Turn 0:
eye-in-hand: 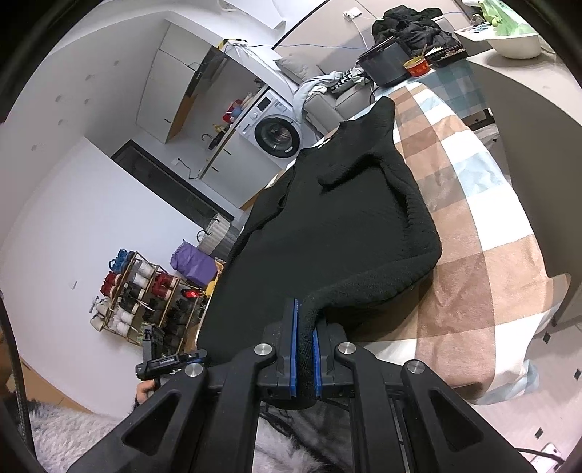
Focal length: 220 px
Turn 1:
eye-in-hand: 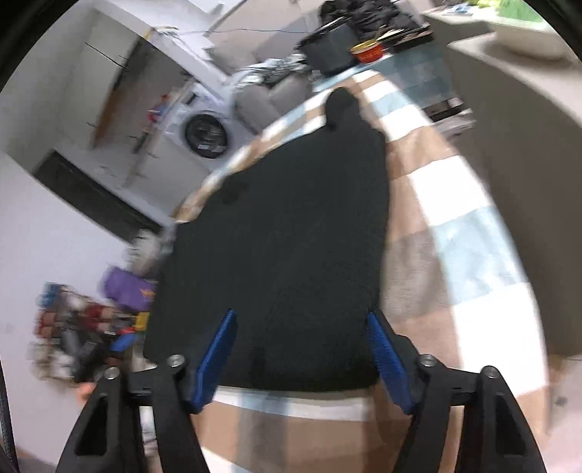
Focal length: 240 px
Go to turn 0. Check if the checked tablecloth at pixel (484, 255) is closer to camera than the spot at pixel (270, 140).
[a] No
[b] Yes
b
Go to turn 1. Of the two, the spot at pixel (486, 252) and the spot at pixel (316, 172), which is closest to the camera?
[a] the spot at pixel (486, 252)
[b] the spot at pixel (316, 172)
a
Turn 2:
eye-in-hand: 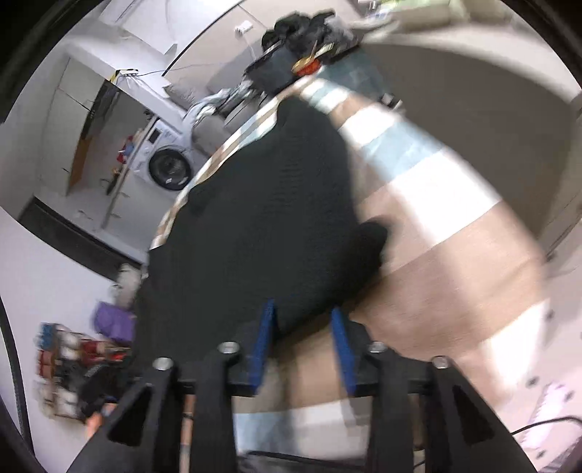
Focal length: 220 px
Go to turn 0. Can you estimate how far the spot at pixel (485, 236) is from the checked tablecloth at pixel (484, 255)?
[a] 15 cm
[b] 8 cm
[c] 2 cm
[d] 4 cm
c
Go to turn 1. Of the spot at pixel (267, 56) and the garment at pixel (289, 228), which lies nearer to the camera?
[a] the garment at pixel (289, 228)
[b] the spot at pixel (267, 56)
a
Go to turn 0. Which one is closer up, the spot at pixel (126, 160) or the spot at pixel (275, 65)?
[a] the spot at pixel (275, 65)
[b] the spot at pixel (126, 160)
a
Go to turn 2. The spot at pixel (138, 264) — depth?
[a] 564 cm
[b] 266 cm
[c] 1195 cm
b
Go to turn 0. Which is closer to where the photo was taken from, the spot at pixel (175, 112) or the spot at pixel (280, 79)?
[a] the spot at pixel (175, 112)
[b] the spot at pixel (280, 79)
b
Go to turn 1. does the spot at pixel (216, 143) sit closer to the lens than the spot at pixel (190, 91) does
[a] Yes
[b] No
b
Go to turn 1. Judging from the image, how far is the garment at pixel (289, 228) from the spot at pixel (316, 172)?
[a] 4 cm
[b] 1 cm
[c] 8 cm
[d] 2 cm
c
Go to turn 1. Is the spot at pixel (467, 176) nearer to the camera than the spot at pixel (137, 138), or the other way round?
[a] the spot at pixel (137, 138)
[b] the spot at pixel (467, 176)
b
